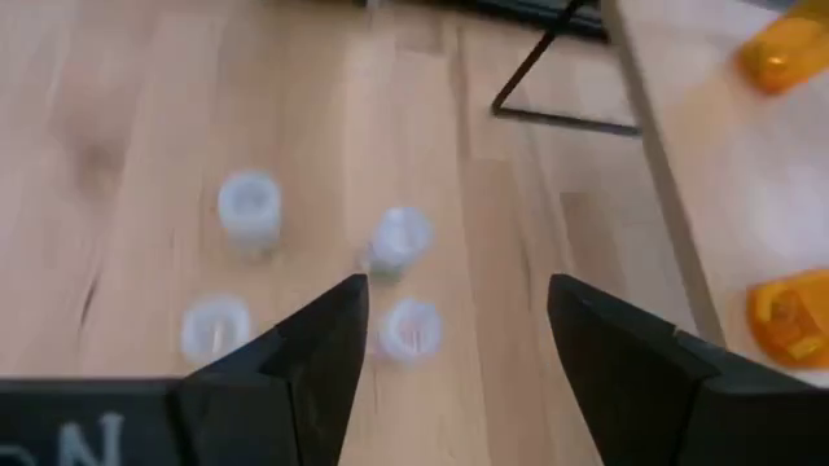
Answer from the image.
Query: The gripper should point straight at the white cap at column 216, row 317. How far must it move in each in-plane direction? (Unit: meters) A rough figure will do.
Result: left: 0.10 metres, down: 0.05 metres
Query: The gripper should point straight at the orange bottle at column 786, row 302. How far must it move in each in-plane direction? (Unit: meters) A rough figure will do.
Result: right: 0.15 metres, down: 0.03 metres
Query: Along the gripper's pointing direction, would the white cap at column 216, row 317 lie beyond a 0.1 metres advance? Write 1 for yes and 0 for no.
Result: 0
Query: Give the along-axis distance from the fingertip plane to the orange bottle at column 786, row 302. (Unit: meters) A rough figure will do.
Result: 0.06 metres
